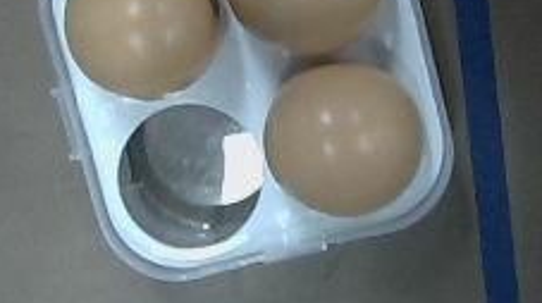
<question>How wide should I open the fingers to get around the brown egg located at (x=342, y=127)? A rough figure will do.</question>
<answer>about 4 centimeters</answer>
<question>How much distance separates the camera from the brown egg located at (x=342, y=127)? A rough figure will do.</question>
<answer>about 28 centimeters</answer>
